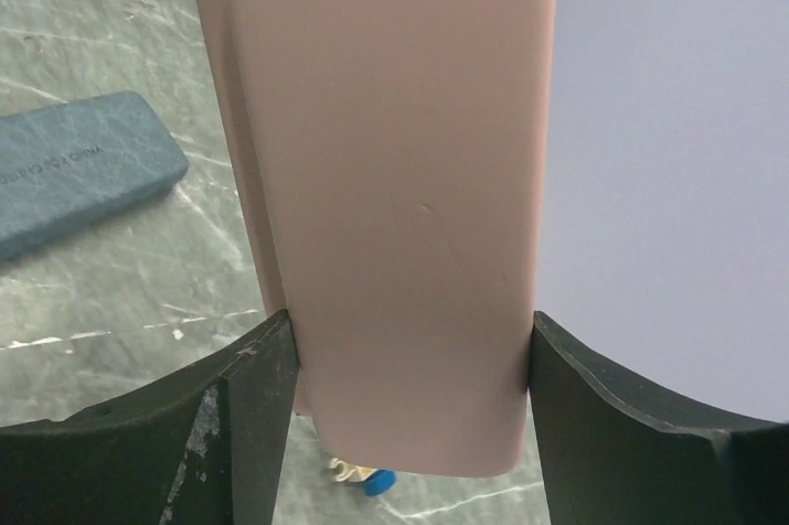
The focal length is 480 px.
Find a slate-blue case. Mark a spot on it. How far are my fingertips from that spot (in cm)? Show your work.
Where the fingertips would meet: at (411, 322), depth ≈ 14.9 cm
Slate-blue case: at (52, 165), depth ≈ 27.7 cm
Ahead = object depth − fingertip depth = 27.7 − 14.9 = 12.8 cm
Right of the fingertips ≈ -21.6 cm
Down from the fingertips ≈ -7.5 cm
Distance = √(ahead² + right² + down²) = √(12.8² + (-21.6)² + (-7.5)²) = 26.2 cm
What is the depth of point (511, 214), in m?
0.115
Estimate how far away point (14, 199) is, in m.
0.260
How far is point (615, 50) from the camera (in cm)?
56.6
